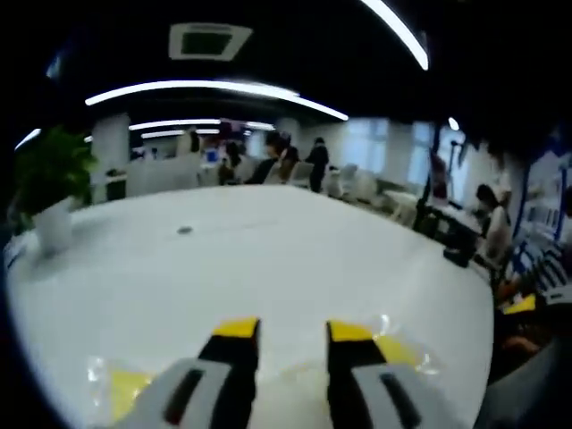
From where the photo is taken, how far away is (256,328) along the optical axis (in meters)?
0.098

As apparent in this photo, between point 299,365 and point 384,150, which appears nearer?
point 299,365

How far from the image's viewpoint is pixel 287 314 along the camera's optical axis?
0.705ft

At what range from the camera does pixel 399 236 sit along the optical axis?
530mm

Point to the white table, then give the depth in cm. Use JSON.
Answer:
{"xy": [268, 268], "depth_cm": 30.2}

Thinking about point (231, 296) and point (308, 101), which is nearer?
point (231, 296)

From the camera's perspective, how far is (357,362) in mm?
63

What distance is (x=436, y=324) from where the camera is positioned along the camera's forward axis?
0.631ft

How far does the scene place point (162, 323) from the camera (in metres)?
0.158

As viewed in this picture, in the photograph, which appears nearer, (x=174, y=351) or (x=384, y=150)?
(x=174, y=351)

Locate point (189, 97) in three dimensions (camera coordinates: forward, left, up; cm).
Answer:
(331.0, 267.5, 347.3)

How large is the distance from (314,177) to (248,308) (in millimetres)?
3195

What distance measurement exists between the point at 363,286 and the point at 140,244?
17.44 inches

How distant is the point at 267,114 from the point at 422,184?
475.6 cm

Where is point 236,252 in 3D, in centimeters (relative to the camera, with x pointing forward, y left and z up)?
(33.6, 10.7, -3.6)

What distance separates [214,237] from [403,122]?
470.8cm

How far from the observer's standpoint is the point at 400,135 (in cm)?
339.1

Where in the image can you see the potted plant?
[48, 183]

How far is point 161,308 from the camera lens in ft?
0.581
